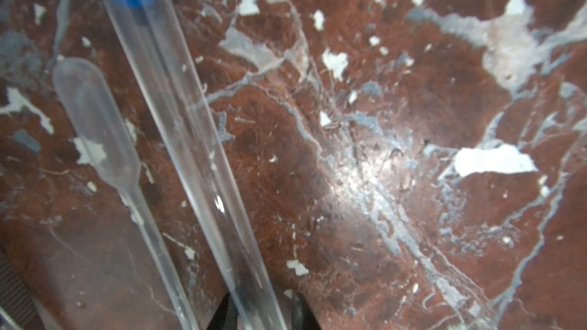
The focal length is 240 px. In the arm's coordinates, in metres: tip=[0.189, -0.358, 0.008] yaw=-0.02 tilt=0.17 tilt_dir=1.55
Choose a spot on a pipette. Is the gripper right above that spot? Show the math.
Pipette: at (96, 120)
Where the gripper would land: (261, 303)
Offset right in the image ≈ -0.052 m
Offset up in the image ≈ 0.068 m
Image right, in the arm's axes = (cos(yaw), sin(yaw)) = (cos(-0.02), sin(-0.02)) = (1.000, -0.020)
Image up, in the arm's axes = (-sin(yaw), cos(yaw)) = (0.020, 1.000)
Move = offset right * image right + offset up * image up = -0.052 * (1.000, -0.020) + 0.068 * (0.020, 1.000) = (-0.051, 0.069) m
New position = tip + move = (0.189, -0.358) + (-0.051, 0.069) = (0.138, -0.289) m
Length of the move = sqrt((-0.051)^2 + 0.069^2) = 0.086 m
Lined up (within 0.02 m)? 0.086 >= 0.02, so no
